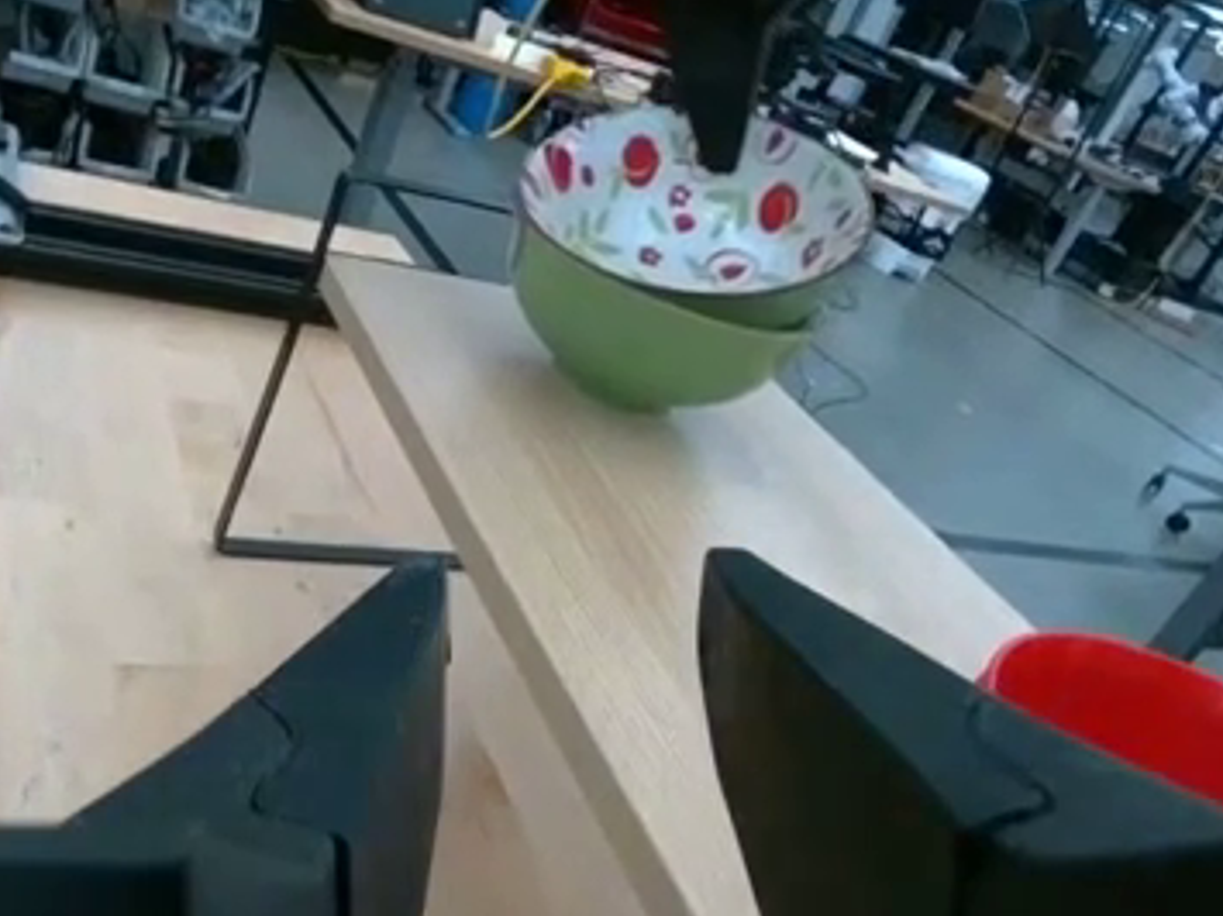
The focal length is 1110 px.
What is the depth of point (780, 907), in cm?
8.5
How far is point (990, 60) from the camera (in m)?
4.84
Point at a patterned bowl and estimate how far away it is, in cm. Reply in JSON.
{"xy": [721, 239], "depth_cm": 42.7}
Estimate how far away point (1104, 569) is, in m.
2.85
